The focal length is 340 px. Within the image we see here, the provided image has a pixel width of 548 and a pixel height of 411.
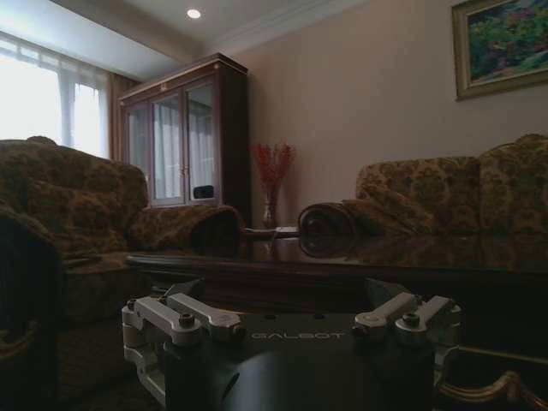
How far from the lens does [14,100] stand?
3032 mm

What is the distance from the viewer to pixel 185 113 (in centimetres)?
313.2

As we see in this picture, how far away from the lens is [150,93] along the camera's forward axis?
341.8 centimetres

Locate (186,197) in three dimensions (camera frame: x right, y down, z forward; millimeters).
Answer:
(-784, -97, 3133)

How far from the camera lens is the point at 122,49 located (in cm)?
317.7

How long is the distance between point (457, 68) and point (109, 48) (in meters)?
3.005

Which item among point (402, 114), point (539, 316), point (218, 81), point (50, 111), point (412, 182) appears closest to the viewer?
point (539, 316)

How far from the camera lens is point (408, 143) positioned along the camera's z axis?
7.830 ft

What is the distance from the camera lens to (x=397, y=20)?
8.021 feet

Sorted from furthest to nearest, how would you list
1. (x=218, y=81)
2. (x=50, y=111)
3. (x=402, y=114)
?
1. (x=50, y=111)
2. (x=218, y=81)
3. (x=402, y=114)

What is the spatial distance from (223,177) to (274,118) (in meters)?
0.727

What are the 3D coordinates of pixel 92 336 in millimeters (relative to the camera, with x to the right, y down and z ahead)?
(-575, 418, 1071)

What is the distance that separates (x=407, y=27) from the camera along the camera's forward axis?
7.888 ft

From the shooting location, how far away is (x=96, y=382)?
108.3 cm

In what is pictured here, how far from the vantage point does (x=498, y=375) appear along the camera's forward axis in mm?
394

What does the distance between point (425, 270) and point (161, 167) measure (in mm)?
3261

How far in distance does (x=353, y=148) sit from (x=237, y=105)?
1156mm

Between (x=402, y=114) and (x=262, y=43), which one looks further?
(x=262, y=43)

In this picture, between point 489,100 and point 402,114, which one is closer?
point 489,100

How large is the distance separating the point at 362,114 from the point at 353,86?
0.793 feet

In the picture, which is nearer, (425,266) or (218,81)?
(425,266)

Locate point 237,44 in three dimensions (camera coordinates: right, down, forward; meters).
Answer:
(-0.323, -1.623, 3.315)

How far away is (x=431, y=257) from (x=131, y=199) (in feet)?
5.498
